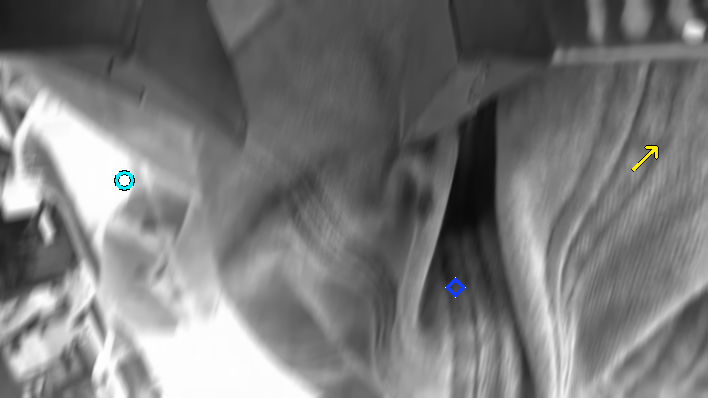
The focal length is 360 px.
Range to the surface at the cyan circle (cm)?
43.6 cm.

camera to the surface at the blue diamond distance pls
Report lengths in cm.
12.3 cm.

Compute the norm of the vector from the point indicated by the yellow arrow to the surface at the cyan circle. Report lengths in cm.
49.6 cm.

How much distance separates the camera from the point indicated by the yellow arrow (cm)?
9.6 cm.

